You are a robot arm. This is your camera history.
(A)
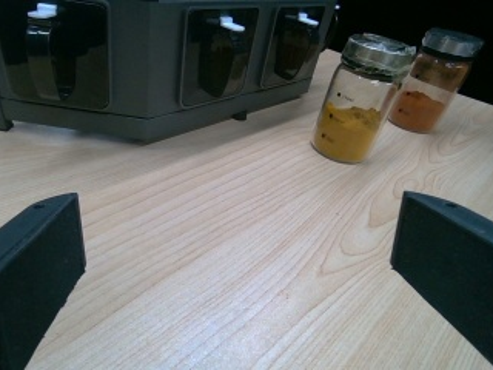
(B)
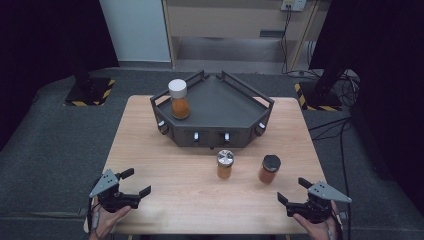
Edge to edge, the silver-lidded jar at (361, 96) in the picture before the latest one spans 2.1 in.
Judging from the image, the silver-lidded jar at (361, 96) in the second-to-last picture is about 4.4 in long.
